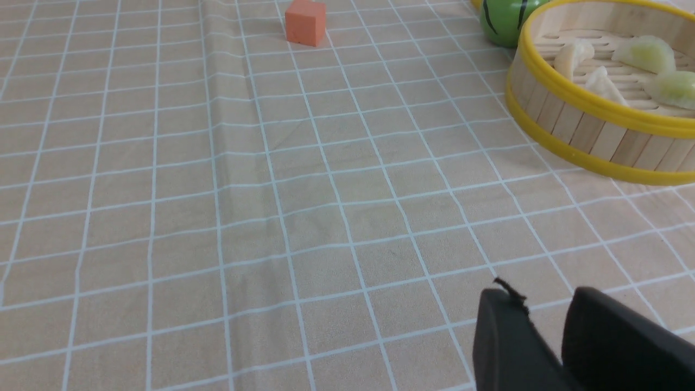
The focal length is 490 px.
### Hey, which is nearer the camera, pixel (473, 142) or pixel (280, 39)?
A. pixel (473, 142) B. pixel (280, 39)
A. pixel (473, 142)

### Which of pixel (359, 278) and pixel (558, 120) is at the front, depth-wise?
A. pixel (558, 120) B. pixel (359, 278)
B. pixel (359, 278)

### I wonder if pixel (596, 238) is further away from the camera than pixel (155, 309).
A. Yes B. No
A. Yes

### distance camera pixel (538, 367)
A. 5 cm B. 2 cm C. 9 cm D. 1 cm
C. 9 cm

